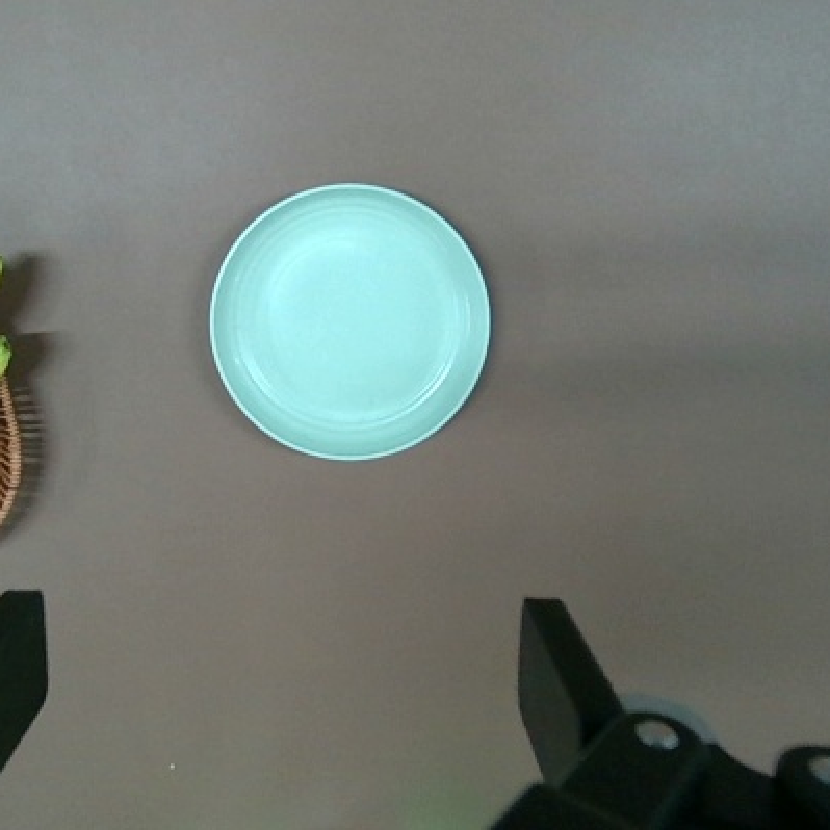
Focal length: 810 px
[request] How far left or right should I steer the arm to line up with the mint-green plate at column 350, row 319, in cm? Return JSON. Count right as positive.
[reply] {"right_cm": 2.1}
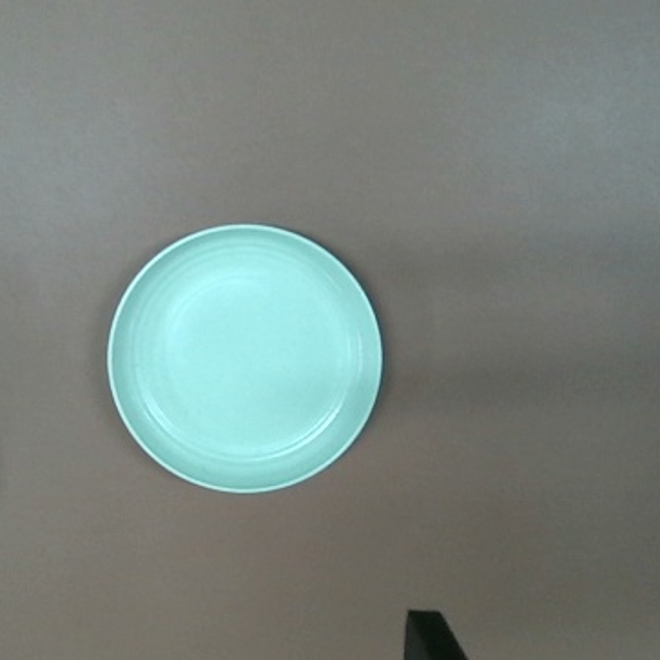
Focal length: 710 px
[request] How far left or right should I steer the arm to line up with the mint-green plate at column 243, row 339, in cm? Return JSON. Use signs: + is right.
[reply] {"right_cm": 1.0}
